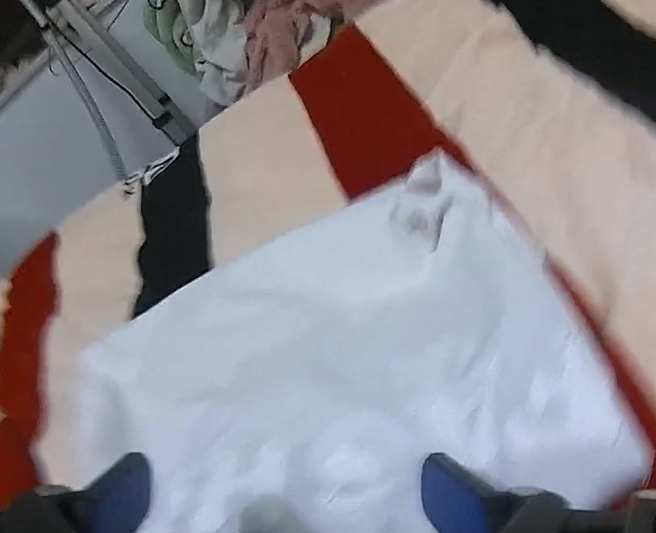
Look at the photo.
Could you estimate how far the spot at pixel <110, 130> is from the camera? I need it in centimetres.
152.7 cm
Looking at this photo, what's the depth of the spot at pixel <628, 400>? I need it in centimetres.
20.1 cm
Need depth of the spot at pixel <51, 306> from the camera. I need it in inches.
19.0 in
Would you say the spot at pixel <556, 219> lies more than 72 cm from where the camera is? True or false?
false
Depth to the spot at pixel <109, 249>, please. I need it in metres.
0.508 m
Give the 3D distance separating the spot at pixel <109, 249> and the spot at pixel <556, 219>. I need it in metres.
0.385 m
